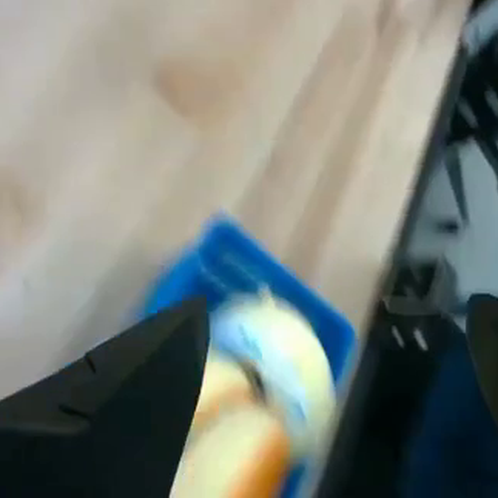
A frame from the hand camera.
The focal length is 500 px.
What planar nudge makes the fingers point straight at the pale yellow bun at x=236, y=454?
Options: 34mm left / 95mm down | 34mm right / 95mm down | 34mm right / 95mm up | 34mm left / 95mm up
34mm left / 95mm down
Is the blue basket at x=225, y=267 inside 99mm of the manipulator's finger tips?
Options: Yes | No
No
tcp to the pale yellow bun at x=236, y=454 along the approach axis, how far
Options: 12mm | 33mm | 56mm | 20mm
56mm
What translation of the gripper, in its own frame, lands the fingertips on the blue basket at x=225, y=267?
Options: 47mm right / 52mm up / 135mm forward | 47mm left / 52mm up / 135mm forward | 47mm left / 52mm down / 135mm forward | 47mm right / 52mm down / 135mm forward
47mm left / 52mm down / 135mm forward
